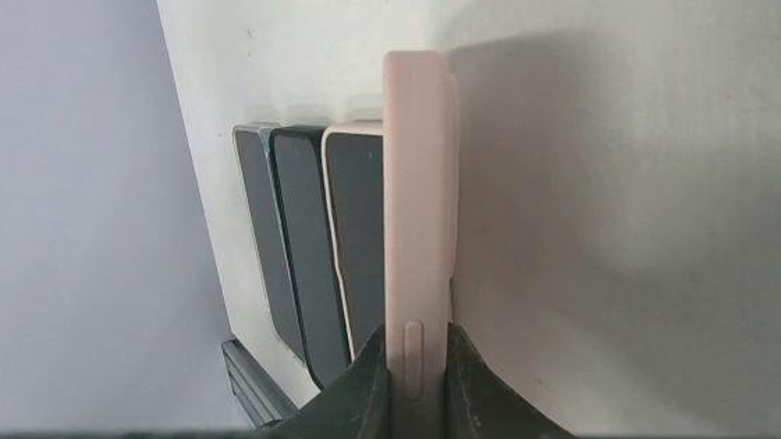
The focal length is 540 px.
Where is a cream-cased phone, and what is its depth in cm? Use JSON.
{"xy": [418, 81], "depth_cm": 9.5}
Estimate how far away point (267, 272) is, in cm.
36.8
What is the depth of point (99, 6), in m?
0.57
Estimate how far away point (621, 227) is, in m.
0.12
